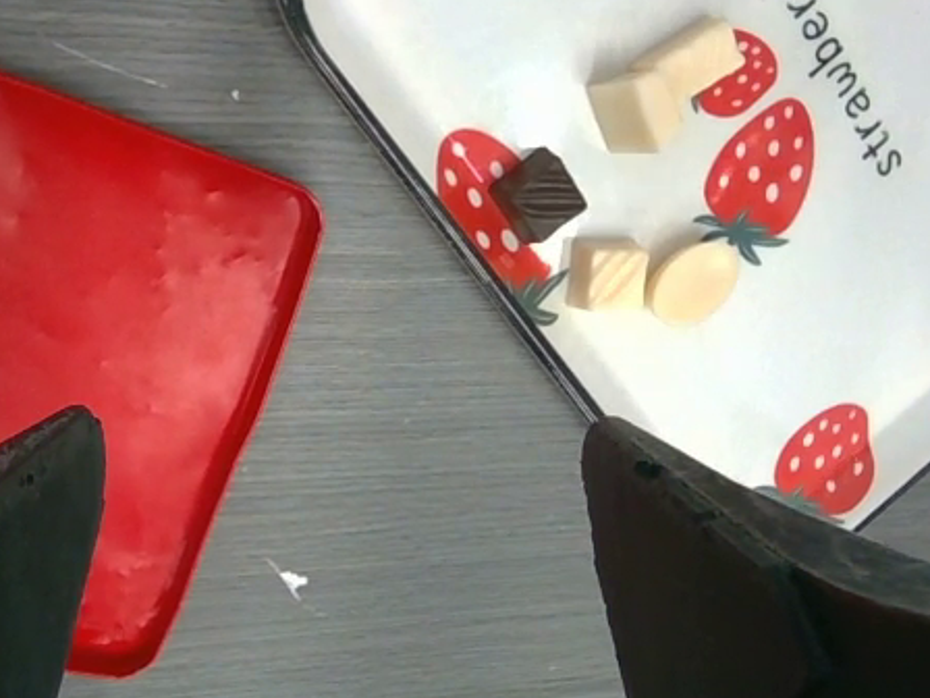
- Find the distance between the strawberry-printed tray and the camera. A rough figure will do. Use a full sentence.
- The strawberry-printed tray is at a depth of 37cm.
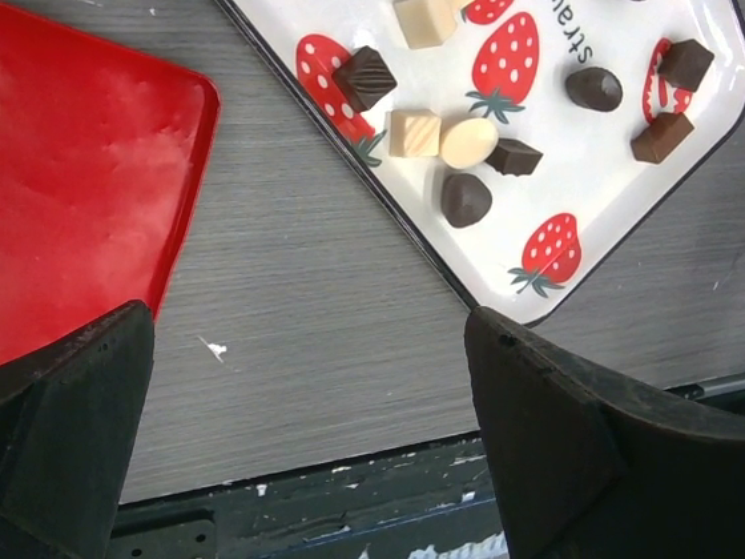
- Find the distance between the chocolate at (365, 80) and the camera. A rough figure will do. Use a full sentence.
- The chocolate at (365, 80) is at a depth of 30cm.
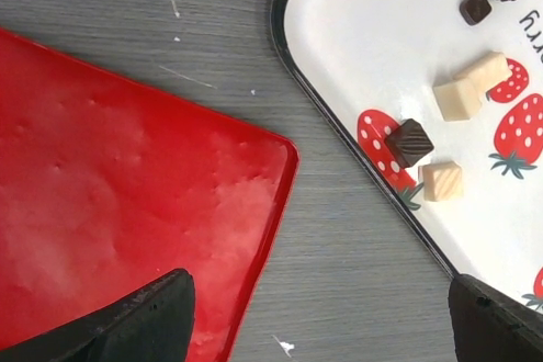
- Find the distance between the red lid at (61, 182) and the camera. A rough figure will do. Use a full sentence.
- The red lid at (61, 182) is at a depth of 30cm.
